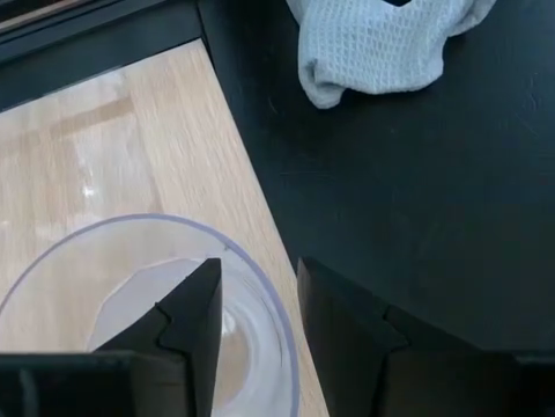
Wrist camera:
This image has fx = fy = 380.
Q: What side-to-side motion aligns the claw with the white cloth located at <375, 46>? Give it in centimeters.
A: 11.7 cm to the right
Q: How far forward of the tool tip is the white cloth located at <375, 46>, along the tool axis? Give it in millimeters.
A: ~255 mm
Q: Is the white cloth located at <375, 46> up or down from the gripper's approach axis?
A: up
